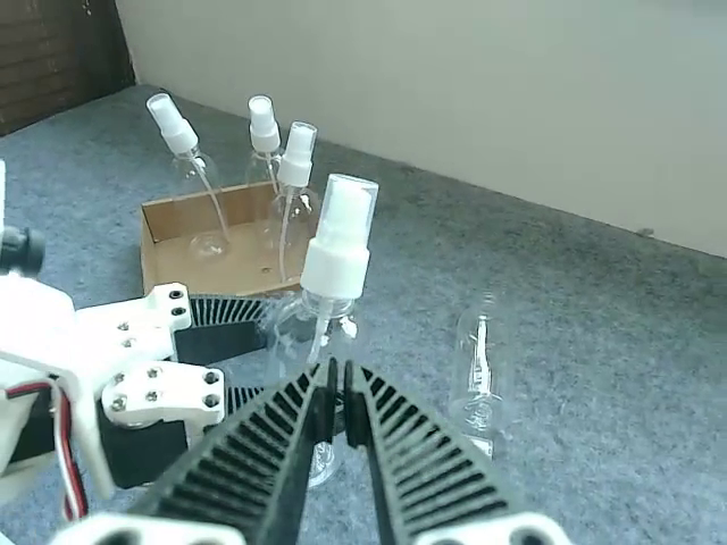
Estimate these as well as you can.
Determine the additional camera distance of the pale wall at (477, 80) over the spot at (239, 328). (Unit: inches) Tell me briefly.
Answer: That's about 10.6 inches.
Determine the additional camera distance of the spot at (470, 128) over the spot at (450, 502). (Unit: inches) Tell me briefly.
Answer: That's about 17.5 inches.
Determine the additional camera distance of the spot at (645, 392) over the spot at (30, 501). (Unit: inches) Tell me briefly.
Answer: That's about 2.4 inches.
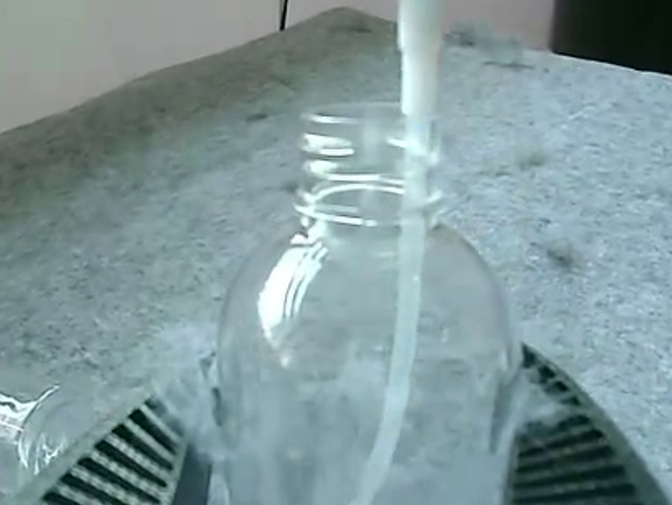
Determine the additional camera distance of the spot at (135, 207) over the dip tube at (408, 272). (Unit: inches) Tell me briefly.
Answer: That's about 11.9 inches.
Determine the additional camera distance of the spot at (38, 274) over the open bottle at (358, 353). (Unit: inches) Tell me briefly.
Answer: That's about 9.7 inches.
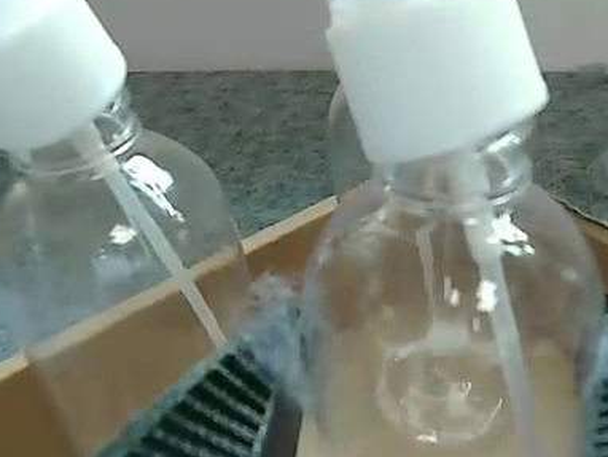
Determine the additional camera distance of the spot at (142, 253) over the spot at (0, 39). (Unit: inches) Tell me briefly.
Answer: That's about 1.0 inches.
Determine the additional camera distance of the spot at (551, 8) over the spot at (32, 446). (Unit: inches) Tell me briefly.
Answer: That's about 5.2 inches.
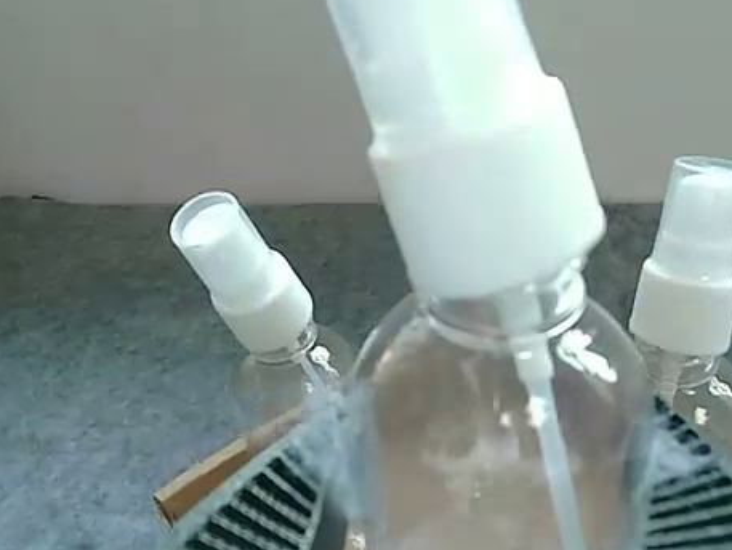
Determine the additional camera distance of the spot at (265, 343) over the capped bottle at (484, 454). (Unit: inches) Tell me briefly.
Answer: That's about 3.8 inches.
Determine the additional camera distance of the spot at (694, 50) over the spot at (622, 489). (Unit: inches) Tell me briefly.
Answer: That's about 9.8 inches.
